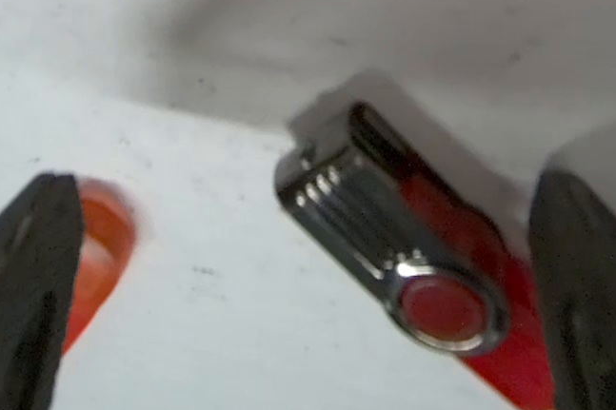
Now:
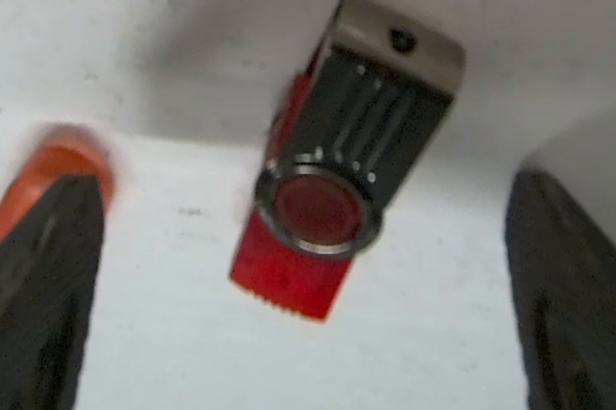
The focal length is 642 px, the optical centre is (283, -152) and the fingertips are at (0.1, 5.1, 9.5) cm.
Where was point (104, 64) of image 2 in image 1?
[137, 132]
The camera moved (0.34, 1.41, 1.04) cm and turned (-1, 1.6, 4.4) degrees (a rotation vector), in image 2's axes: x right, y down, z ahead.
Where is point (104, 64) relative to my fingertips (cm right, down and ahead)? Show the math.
Match in image 1: (137, 132)
Lens distortion: small, but non-square pixels can throw off triangulation
Estimated depth: about 10.1 cm
Right of the camera: about -2.8 cm
Down from the camera: about 3.2 cm
From the fingertips = (right, down, depth) - fingertips = (-2.8, 3.2, 10.1) - (0.1, 5.1, 9.5) = (-2.9, -1.9, 0.6) cm
Would the fingertips close on that exact spot? maybe
